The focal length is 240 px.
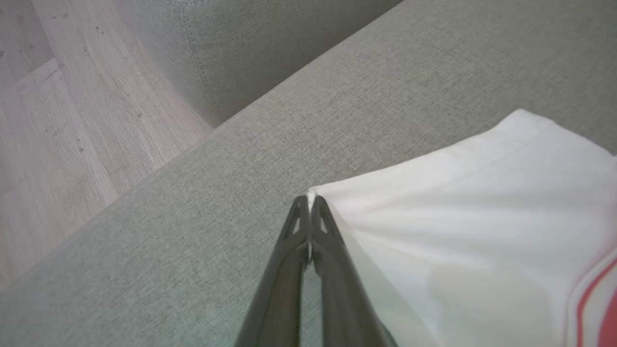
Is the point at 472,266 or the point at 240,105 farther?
the point at 240,105

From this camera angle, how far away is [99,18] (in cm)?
64.0

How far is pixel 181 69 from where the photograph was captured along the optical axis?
0.282 metres

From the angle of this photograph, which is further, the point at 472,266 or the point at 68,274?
the point at 68,274

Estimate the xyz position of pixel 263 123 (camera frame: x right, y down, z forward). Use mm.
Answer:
(-29, -39, 151)

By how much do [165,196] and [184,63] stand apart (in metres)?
0.206

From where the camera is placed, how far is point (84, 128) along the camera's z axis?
561 mm

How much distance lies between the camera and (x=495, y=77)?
0.137 meters

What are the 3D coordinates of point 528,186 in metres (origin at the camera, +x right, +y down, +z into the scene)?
(0.114, 0.001, 0.118)

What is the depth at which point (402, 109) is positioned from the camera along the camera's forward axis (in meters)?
0.136

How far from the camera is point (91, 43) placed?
0.620 m

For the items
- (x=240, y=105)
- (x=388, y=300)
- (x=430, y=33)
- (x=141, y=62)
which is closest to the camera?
(x=388, y=300)

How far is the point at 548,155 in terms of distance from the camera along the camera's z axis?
122 mm

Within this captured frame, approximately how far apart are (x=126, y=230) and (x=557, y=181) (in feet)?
0.791

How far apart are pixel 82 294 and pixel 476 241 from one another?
0.209 meters

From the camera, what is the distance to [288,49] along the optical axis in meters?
0.282

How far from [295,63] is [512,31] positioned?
22.1 centimetres

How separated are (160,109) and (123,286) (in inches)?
22.84

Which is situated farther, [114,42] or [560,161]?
[114,42]

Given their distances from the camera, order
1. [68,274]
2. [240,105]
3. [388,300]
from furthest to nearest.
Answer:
[240,105] → [68,274] → [388,300]

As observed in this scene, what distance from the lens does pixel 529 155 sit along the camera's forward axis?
0.123 metres

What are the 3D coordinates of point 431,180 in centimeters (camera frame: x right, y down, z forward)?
(6.5, -0.1, 12.3)

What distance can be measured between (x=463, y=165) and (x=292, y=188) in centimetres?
9.2
